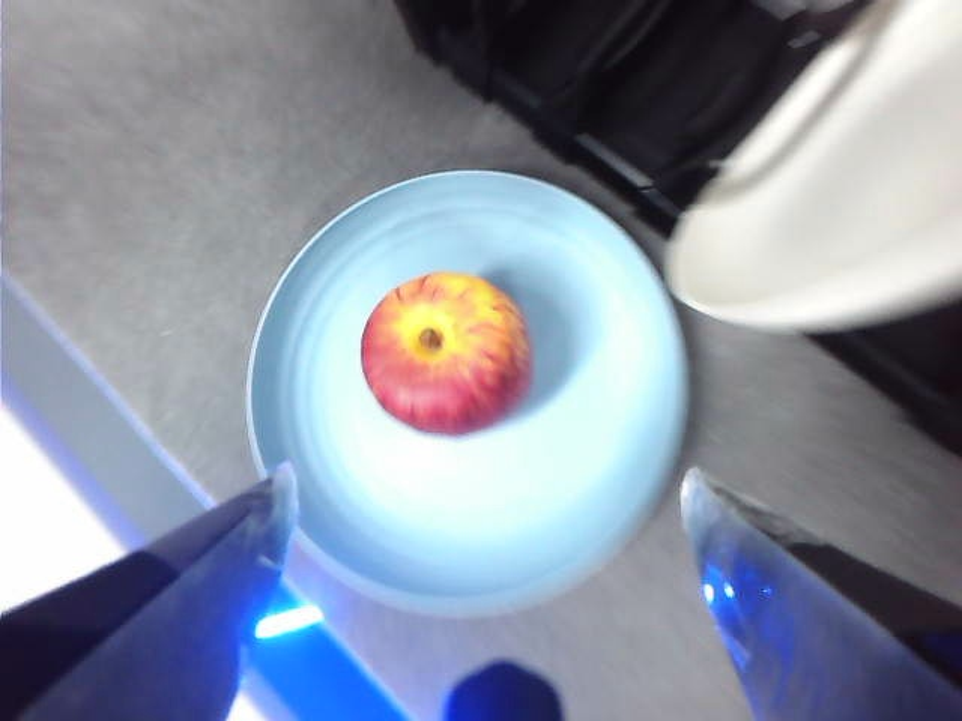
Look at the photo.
1. With x right, y down, z forward as the camera axes, give the position of the apple relative to the gripper's fingertips in centimeters.
(-1.8, -2.9, 12.2)
